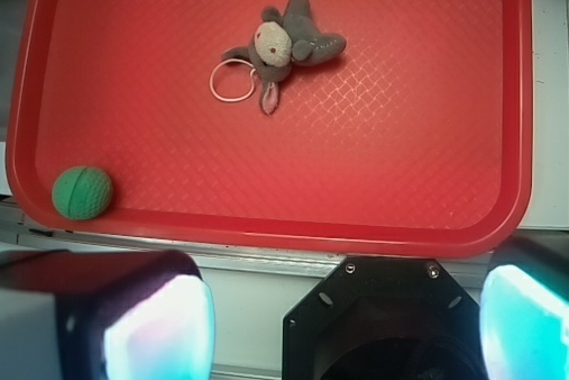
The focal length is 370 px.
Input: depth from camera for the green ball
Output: 10 in
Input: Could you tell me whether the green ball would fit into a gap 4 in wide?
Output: yes
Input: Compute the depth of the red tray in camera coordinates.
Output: 11 in
